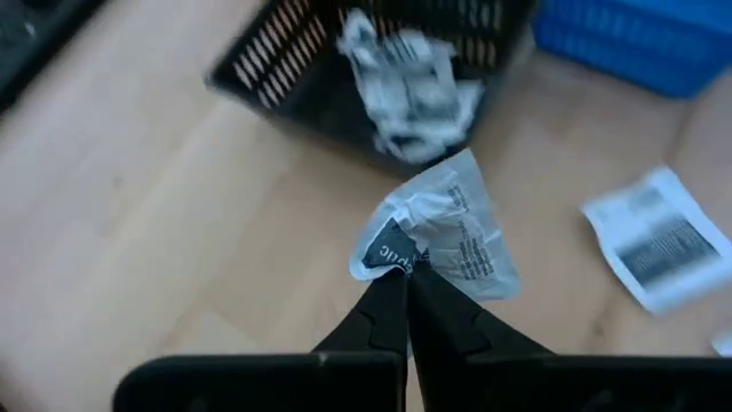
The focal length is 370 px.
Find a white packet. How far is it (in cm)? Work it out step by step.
Location: (667, 250)
Endpoints: (635, 184), (691, 298)
Size in pixels = √((691 - 635)² + (298 - 184)²) = 127 px
Physical size ≈ 5.7 cm
Depth = focal length × physical size / size in pixels = 370 × 5.7 / 127 = 16.6 cm
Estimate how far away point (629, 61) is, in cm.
19.6
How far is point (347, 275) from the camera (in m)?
0.204
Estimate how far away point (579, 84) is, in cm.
21.3
